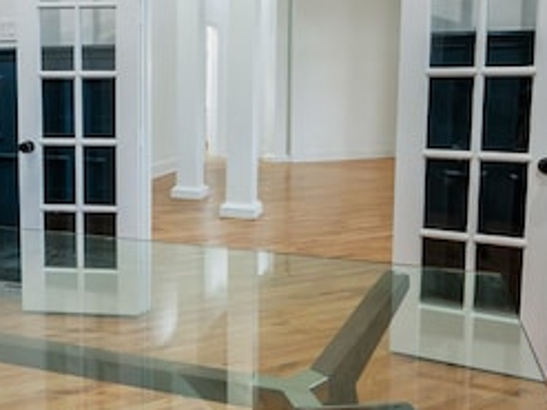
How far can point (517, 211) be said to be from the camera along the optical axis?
2.31m

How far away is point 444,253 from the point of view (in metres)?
2.42

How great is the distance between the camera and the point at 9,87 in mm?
2804

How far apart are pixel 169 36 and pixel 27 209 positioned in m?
3.46

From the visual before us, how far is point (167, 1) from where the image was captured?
18.1 ft

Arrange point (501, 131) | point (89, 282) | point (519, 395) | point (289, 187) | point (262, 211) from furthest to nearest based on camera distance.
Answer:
1. point (289, 187)
2. point (262, 211)
3. point (501, 131)
4. point (89, 282)
5. point (519, 395)

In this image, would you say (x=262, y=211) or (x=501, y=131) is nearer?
(x=501, y=131)

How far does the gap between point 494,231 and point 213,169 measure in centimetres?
529

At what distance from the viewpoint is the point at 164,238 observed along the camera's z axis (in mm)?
3877

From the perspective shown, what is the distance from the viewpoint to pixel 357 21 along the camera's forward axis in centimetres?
781

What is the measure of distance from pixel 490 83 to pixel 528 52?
6.3 inches

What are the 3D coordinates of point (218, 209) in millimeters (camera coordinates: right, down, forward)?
(-486, 16, 4945)

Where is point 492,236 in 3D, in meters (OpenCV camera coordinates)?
(0.79, 0.10, 2.35)

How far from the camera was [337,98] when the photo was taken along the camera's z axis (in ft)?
26.0

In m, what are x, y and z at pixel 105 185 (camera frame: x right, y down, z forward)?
(-0.79, -0.10, 2.69)

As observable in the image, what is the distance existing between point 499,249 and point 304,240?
1.64 meters

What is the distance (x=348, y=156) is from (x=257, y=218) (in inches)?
150

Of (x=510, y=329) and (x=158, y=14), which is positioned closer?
(x=510, y=329)

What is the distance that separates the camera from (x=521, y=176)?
2274 mm

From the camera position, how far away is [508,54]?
7.35 feet

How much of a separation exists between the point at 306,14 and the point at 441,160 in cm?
566

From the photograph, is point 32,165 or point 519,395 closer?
point 519,395

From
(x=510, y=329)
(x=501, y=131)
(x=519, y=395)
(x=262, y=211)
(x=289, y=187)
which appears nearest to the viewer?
(x=519, y=395)
